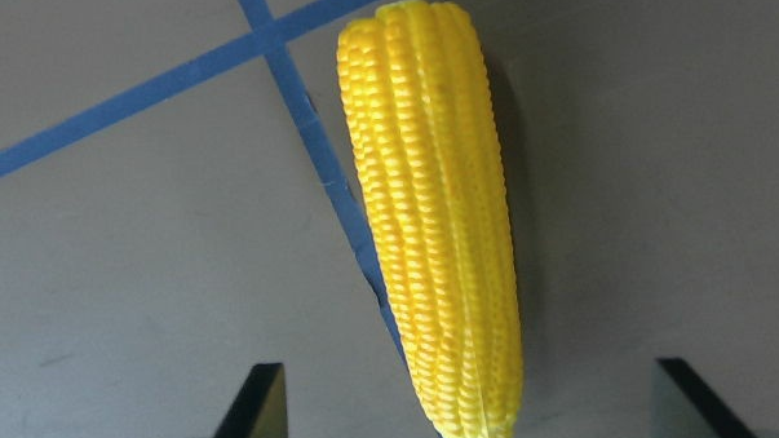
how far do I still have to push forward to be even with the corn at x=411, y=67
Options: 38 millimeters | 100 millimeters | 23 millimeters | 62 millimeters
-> 38 millimeters
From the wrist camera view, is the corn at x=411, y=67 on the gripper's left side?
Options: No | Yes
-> Yes
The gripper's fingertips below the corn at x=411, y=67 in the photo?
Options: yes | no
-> yes
